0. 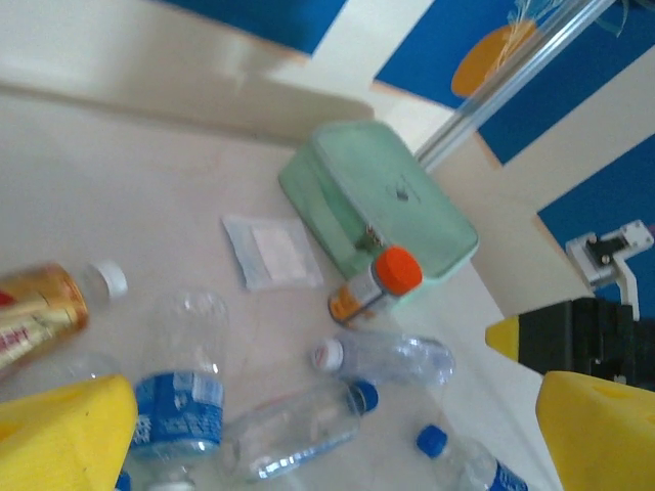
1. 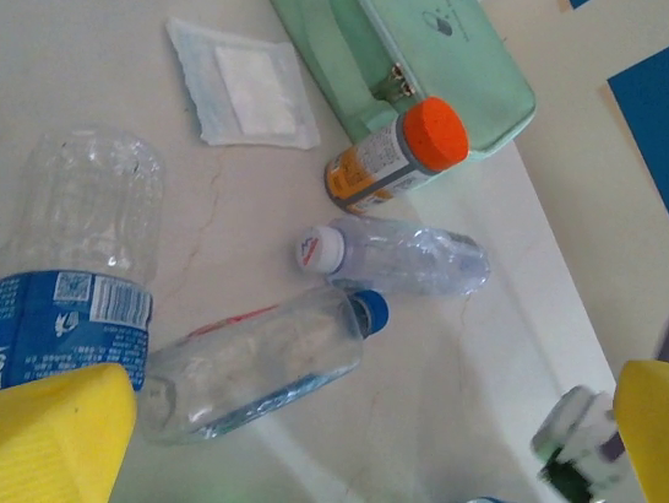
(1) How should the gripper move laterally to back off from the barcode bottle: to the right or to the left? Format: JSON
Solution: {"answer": "right"}
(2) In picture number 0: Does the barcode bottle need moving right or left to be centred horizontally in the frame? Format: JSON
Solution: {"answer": "right"}
